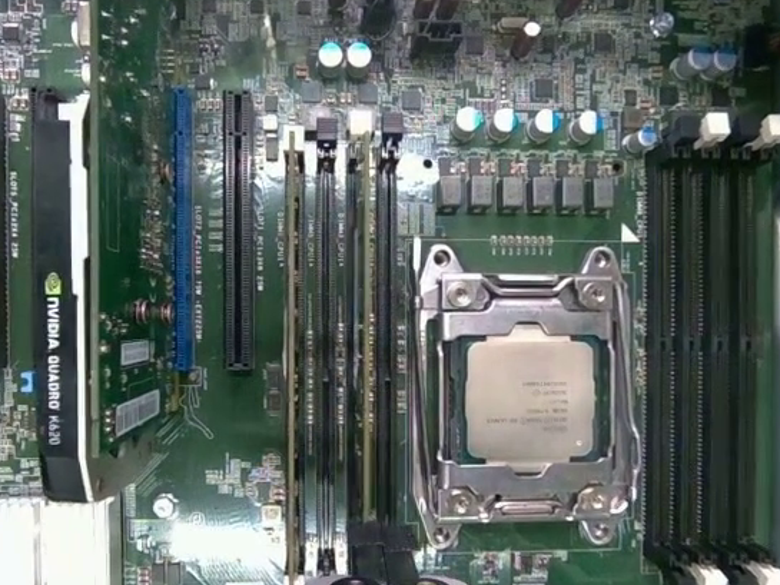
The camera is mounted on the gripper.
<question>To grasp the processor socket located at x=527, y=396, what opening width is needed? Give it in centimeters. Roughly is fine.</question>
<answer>My estimate is 4 centimeters.</answer>
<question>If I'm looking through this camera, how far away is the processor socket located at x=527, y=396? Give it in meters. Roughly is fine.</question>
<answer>The camera is 0.19 meters from the processor socket located at x=527, y=396.</answer>
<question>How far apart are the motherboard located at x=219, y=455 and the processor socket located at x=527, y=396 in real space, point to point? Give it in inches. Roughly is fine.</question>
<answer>roughly 4 inches</answer>
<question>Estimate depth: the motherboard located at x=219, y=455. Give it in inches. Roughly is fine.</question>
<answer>About 7 inches from the camera.</answer>
